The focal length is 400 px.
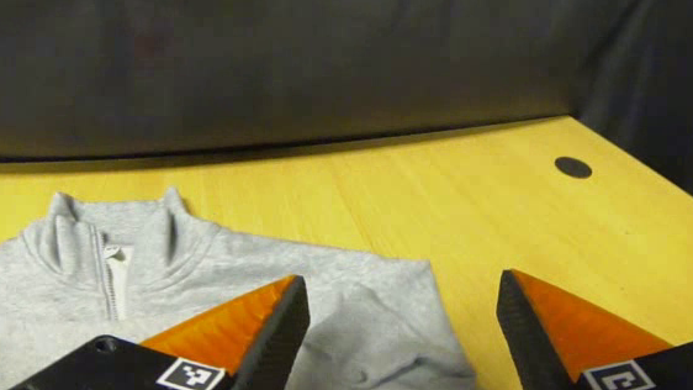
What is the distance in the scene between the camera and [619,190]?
384mm

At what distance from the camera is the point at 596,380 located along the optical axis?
6.8 centimetres

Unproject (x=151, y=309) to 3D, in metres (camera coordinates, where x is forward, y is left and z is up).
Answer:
(0.251, 0.142, -0.100)

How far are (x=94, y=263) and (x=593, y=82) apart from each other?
0.68m

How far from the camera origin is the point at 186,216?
33.0cm

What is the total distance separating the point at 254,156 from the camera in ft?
1.36

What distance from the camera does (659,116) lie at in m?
0.51

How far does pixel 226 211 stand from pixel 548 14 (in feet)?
1.39

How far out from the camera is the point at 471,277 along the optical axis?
295mm

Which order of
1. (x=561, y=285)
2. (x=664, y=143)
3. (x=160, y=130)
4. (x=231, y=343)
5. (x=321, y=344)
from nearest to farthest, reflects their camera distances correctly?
(x=231, y=343), (x=321, y=344), (x=561, y=285), (x=160, y=130), (x=664, y=143)

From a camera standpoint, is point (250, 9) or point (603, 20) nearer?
point (250, 9)

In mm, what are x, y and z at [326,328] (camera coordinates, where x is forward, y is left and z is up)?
(243, 16, -99)

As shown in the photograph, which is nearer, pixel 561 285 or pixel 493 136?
pixel 561 285

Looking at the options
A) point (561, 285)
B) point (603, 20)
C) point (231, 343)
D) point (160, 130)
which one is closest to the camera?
point (231, 343)

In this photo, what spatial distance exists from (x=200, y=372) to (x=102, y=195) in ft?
1.11

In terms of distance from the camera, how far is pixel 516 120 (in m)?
0.48

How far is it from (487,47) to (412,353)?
349 millimetres

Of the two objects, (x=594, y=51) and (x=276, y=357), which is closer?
(x=276, y=357)

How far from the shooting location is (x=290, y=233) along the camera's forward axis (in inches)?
12.90

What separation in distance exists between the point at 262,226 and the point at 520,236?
8.92 inches

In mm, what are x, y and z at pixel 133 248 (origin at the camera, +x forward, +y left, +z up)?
(298, 179, -60)

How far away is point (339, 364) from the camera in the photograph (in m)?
0.23

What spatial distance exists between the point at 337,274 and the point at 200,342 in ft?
0.58
